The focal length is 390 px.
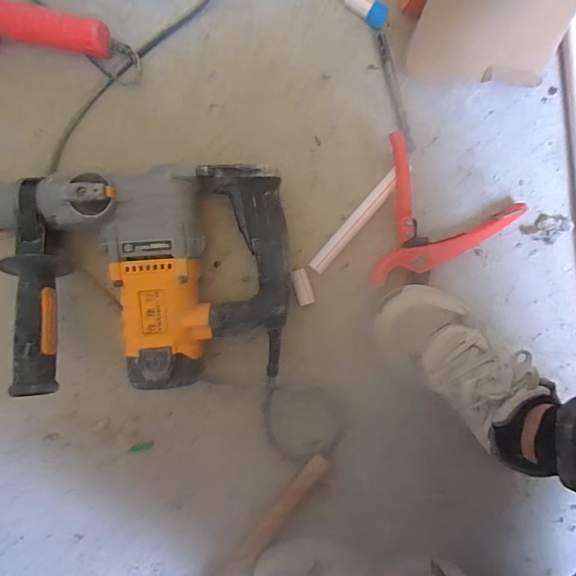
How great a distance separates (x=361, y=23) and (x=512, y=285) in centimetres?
38.1

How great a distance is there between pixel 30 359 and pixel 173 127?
293 millimetres

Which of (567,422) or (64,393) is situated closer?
(567,422)

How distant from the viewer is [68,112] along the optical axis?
452 millimetres

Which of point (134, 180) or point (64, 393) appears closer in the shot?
point (134, 180)

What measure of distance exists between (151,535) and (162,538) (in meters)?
0.015

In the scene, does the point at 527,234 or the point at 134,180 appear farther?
the point at 527,234

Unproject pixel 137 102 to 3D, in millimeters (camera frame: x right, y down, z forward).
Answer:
(-173, -215, 463)

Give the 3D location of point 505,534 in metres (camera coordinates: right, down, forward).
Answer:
(0.313, 0.353, 0.553)

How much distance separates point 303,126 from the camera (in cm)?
48.0

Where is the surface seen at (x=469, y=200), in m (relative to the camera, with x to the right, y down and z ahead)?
(0.235, -0.113, 0.496)

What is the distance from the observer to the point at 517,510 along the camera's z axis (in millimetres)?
547

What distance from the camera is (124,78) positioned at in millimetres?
457

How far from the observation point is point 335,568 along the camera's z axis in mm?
497

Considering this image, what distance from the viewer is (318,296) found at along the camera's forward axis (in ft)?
1.617

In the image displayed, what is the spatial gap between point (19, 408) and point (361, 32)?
2.033 feet

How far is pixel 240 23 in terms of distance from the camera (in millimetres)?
461

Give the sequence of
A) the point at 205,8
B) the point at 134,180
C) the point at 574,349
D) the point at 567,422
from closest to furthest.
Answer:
the point at 567,422 → the point at 134,180 → the point at 205,8 → the point at 574,349

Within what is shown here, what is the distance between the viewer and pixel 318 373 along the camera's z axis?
50.5 cm

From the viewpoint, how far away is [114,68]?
1.477 ft

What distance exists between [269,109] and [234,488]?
48.0cm

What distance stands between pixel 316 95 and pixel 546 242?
0.350 metres

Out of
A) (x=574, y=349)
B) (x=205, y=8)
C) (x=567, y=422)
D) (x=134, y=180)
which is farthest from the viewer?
(x=574, y=349)
